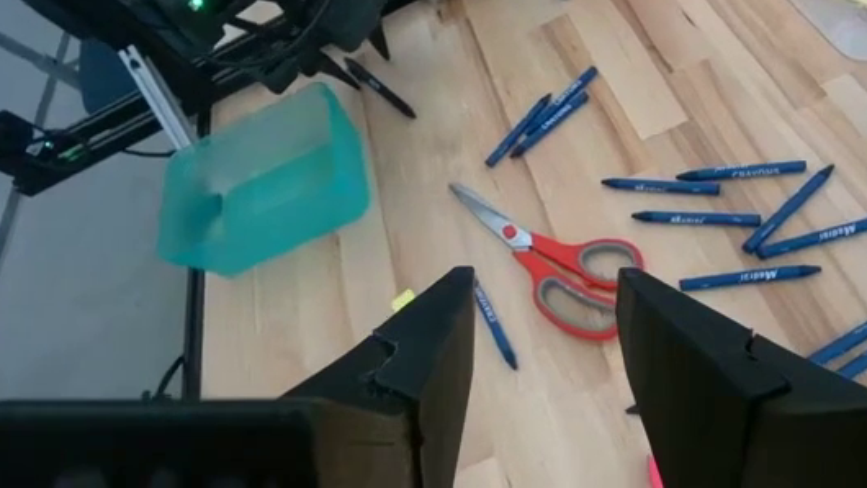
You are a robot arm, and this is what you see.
In which lateral direction, left or right, does the blue crayon seen at (817,182) sit relative to the gripper?
Answer: right
I'd like the distance from the camera to the red scissors. Measure in millimeters. Roughly is fine.
Answer: 409 millimeters
Estimate how much forward motion is left before the fingertips come level with the blue crayon seen at (817,182). Measure in millimeters. Roughly is fine.
Answer: 249 millimeters
